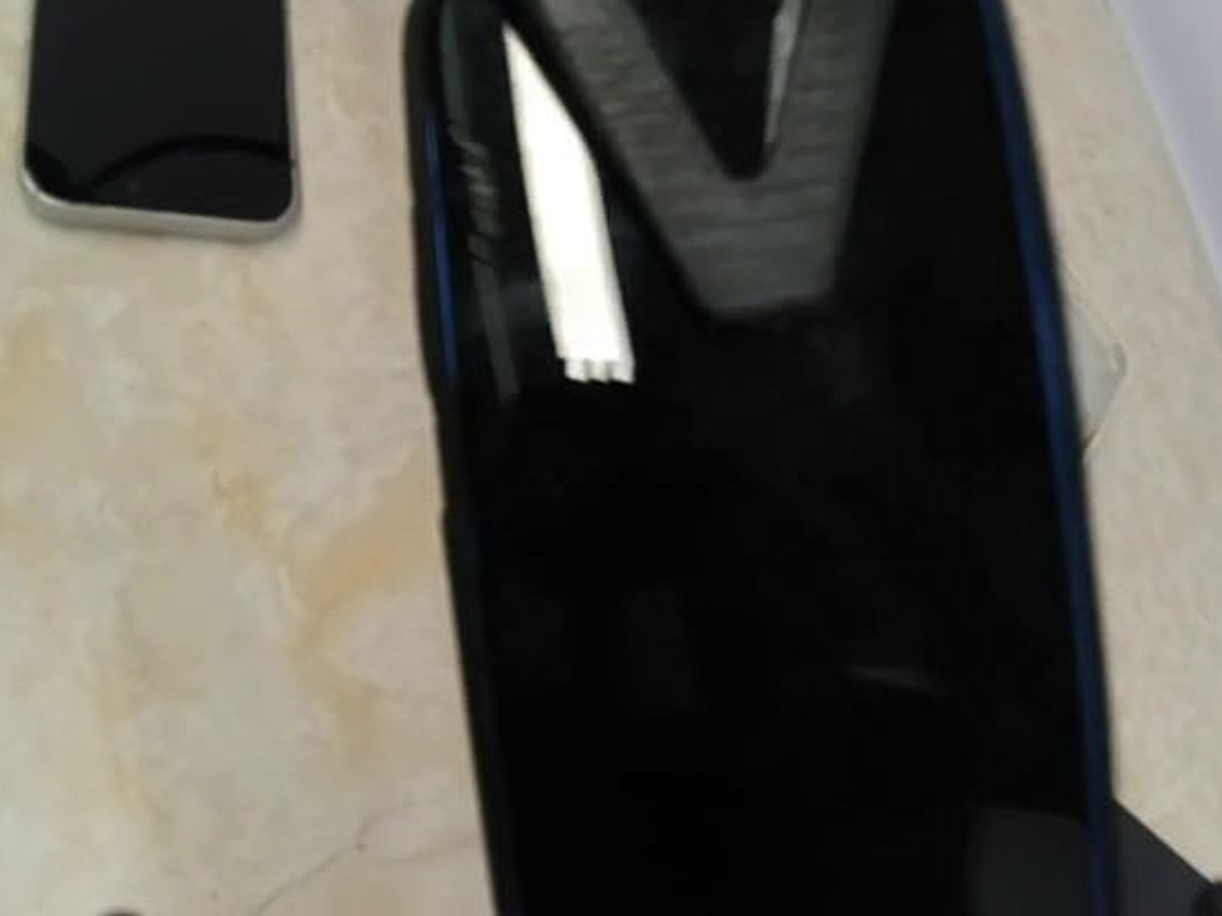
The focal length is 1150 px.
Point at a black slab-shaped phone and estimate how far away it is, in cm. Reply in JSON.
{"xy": [775, 579], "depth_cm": 12.7}
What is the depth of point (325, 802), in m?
0.245
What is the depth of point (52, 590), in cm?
22.9
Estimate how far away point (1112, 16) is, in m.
0.663
